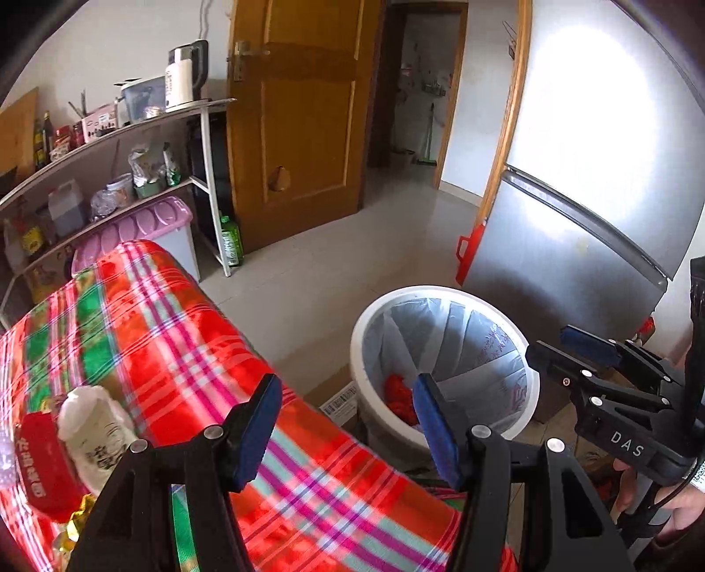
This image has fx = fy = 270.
Q1. depth from camera for the pink-lidded box at <141, 224>
I need it in cm. Roughly is fine. Just the number.
A1. 79

Q2. Next: depth of the green bottle at <231, 241> minus depth of the steel fridge at <573, 263>. I need it in cm. Roughly is fine. Just the number.
A2. 62

Q3. I'd like the distance from the camera to the bin at <366, 316>. I need it in cm. Roughly is fine. Just the number.
A3. 33

Q4. Estimate the camera's range to the cloth at <154, 334>. I need it in cm. Roughly is fine. Just the number.
A4. 22

Q5. camera to the wooden door at <300, 122> longer than camera to the surface at <387, 493>? Reply YES or NO.
A5. YES

Q6. Who is nearer to the camera, the surface at <424, 401> or the surface at <467, 300>?
A6. surface at <424, 401>

Q7. Which one is closer up, the surface at <204, 139> or the surface at <529, 152>?
A7. surface at <529, 152>

Q8. Find the distance between the surface at <405, 134> and the camera. I need it in cm. Roughly is fine. Just the number.
A8. 275

